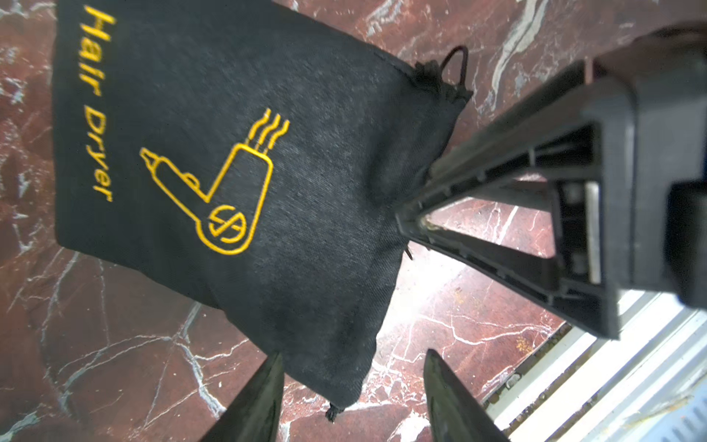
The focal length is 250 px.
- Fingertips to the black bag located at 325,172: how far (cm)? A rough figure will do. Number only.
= 9
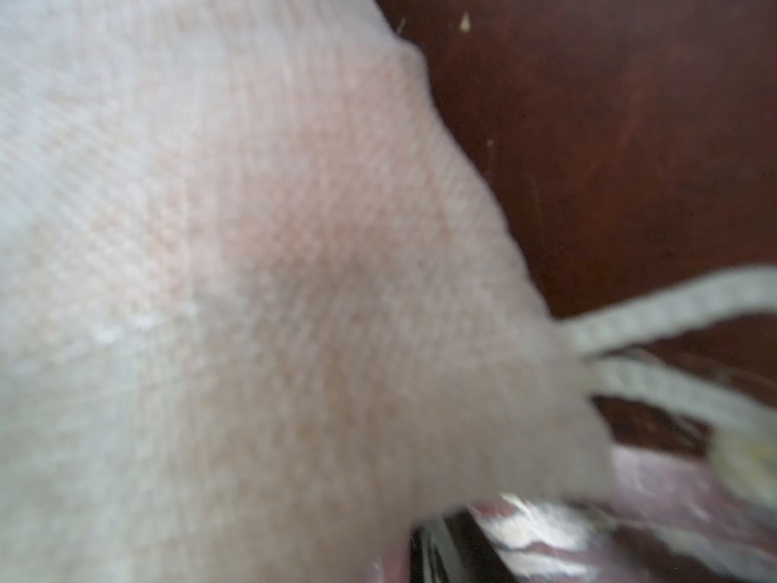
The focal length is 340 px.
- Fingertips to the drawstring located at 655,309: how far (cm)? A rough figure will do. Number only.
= 8
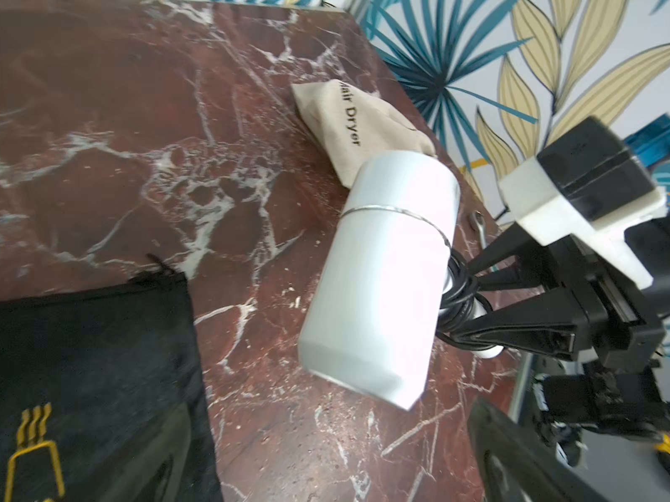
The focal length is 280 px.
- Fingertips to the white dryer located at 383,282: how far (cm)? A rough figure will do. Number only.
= 5
